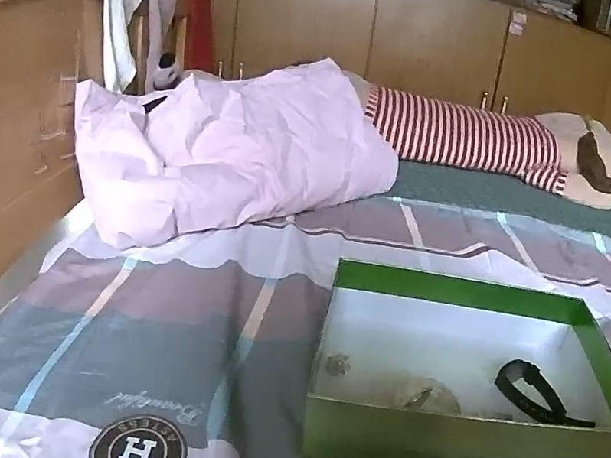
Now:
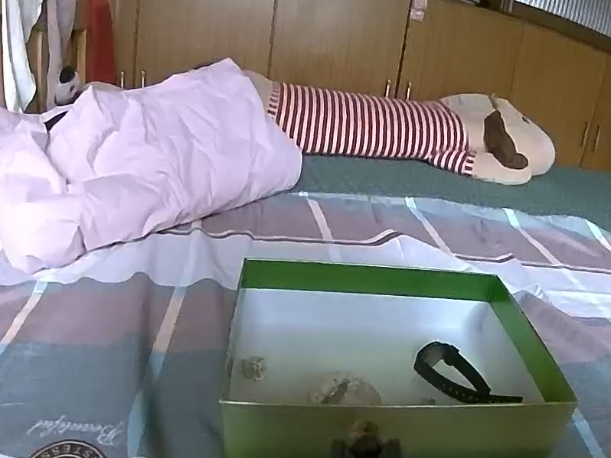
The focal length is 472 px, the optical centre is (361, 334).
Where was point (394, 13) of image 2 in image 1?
[493, 25]
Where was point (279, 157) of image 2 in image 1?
[375, 160]
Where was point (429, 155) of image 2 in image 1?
[521, 172]
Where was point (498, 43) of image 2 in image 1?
[594, 63]
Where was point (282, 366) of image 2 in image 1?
[365, 366]
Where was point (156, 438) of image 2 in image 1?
[237, 423]
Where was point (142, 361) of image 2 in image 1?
[229, 346]
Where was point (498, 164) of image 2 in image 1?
[588, 187]
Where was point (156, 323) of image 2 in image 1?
[245, 311]
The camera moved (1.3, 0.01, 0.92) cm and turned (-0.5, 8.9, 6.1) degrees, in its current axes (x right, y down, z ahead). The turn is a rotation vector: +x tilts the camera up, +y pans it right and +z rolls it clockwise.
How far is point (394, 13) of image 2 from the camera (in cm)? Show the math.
Same point in image 1: (493, 25)
Lens distortion: too large to triangulate
Depth by eye ≈ 112.0 cm
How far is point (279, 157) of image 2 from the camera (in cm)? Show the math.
Same point in image 1: (375, 160)
Lens distortion: too large to triangulate
Depth by eye ≈ 76.4 cm
